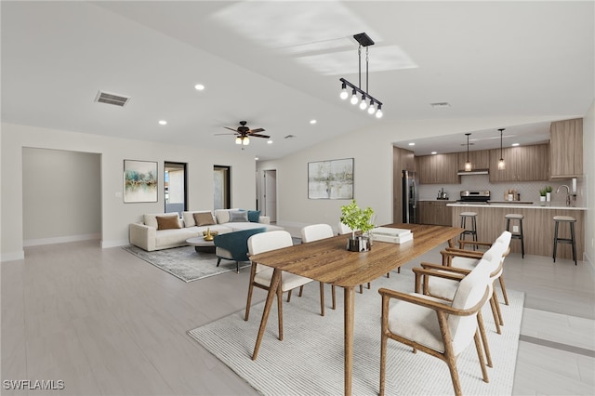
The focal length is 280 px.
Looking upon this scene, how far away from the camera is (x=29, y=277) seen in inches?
159

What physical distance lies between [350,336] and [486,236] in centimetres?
549

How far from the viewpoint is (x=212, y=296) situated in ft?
10.8

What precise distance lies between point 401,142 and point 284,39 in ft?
15.8

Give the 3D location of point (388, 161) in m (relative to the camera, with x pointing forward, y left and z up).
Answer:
(7.12, -2.32, 0.94)

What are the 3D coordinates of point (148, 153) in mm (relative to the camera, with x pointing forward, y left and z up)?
(6844, 3666, 1085)

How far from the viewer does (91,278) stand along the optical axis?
397cm

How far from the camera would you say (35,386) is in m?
1.79

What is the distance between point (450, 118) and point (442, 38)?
12.5 ft

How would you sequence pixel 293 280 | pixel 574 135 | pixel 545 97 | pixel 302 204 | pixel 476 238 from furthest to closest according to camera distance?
pixel 302 204, pixel 476 238, pixel 574 135, pixel 545 97, pixel 293 280

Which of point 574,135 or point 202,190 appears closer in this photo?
point 574,135

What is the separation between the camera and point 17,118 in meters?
4.91

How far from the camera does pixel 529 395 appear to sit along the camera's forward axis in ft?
5.52

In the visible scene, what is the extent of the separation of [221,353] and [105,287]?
2.39 meters

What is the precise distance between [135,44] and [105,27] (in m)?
0.36

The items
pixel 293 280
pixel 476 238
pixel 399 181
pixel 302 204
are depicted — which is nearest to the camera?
pixel 293 280

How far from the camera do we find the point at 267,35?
296 cm

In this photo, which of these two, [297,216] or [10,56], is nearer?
[10,56]

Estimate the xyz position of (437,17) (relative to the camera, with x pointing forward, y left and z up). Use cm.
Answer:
(233, -117, 151)

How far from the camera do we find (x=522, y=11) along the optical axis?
2137 millimetres

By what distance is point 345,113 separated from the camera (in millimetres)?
6602

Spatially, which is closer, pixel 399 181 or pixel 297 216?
pixel 399 181

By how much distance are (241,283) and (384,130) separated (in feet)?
17.7
